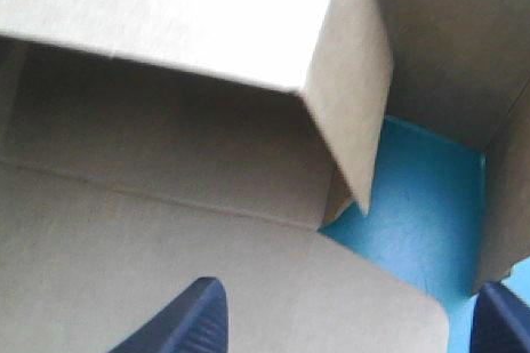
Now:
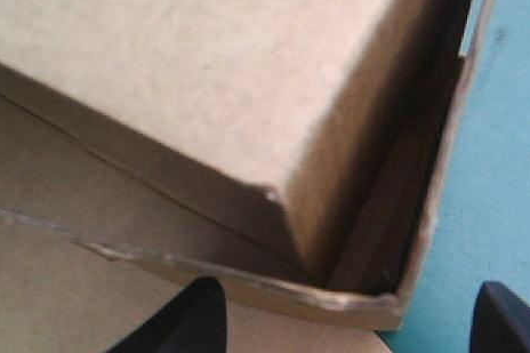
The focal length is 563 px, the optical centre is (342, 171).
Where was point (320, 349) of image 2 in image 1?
[320, 259]
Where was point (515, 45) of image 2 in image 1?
hidden
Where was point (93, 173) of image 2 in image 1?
[131, 193]
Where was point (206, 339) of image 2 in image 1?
on the gripper
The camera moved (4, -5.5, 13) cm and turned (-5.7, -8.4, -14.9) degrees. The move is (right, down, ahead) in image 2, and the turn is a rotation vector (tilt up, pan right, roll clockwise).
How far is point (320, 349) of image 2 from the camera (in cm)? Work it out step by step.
In image 1: (320, 259)
Lens distortion: small
Without the rotation = (320, 259) rotated by (5.7, 8.4, 14.9) degrees = (387, 205)
Parallax in y = 205 - 349 = -144 px
Pixels from centre = 205 - 171 = 34 px
Depth = (focal length * move down - pixels from centre * move ahead) / parallax = (563 * (-5.5) - 34 * 13) / (-144) = (-3096.5 - 442) / (-144) = -3538.5 / (-144) = 24.6 cm
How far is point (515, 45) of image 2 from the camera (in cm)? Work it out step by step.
In image 1: hidden, so can't triangulate
Depth: about 28.2 cm
